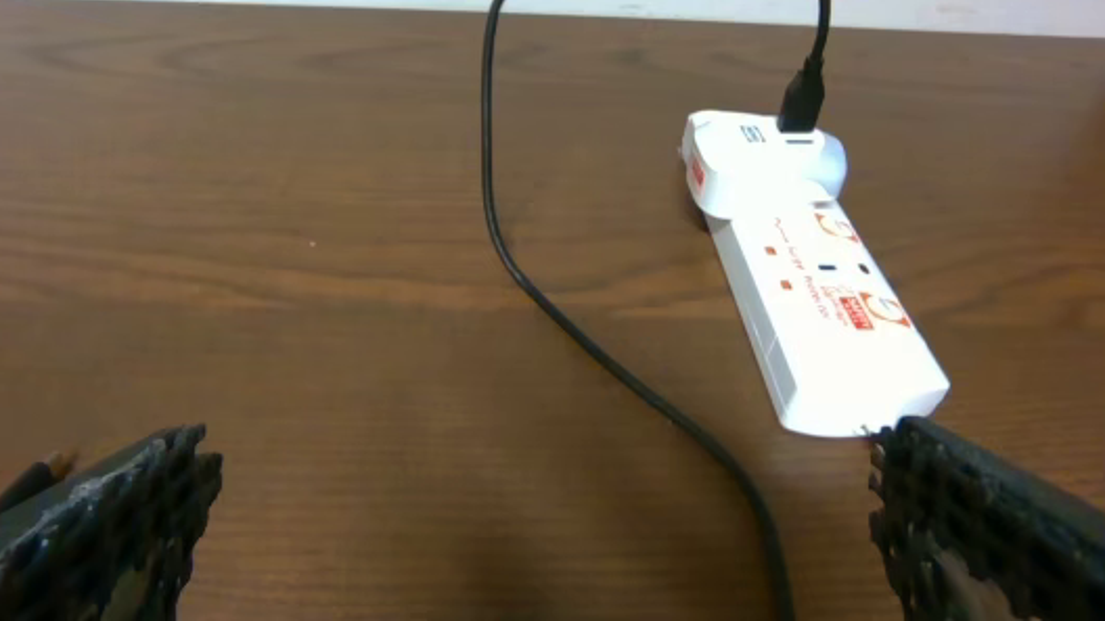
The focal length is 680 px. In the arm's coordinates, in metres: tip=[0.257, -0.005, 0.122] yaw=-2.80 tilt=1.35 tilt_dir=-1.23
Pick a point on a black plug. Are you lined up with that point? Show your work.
Black plug: at (800, 107)
Where the gripper would land if lowered straight down: below the picture
Gap right in the picture ≈ 0.123 m
Gap up in the picture ≈ 0.228 m
Picture right, in the arm's axes = (cos(yaw), sin(yaw)) = (cos(-2.80), sin(-2.80)) = (-0.942, -0.335)
Picture up, in the arm's axes = (-sin(yaw), cos(yaw)) = (0.335, -0.942)
Move = gap right × picture right + gap up × picture up = 0.123 × (-0.942, -0.335) + 0.228 × (0.335, -0.942) = (-0.039, -0.256) m
New position = tip + move = (0.257, -0.005) + (-0.039, -0.256) = (0.218, -0.261) m
Length of the move = √((-0.039)² + (-0.256)²) = 0.259 m
Lined up (within 0.02 m)? 0.259 ≥ 0.02, so no
